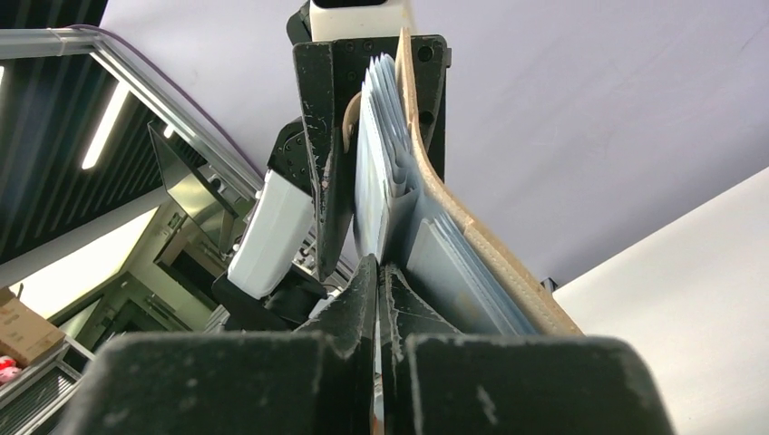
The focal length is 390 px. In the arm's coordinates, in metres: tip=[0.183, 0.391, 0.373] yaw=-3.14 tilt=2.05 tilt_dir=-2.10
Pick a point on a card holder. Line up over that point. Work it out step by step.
Card holder: pixel (472, 245)
Going straight down, the gripper lands: below the picture
Error right in the picture ~ 0.031 m
Error up in the picture ~ -0.045 m, after correcting for the viewing angle (in raw pixels, the point is above the landing spot)
Picture right, in the arm's axes = (cos(yaw), sin(yaw)) = (cos(-3.14), sin(-3.14)) = (-1.000, -0.002)
Picture up, in the arm's axes = (-sin(yaw), cos(yaw)) = (0.002, -1.000)
Move = error right * picture right + error up * picture up = 0.031 * (-1.000, -0.002) + (-0.045) * (0.002, -1.000) = (-0.031, 0.045) m
Goal = tip + move = (0.183, 0.391) + (-0.031, 0.045) = (0.152, 0.436) m
Length of the move = sqrt((-0.031)**2 + 0.045**2) = 0.055 m
Lined up before the move (within 0.02 m)? 0.055 >= 0.02, so no
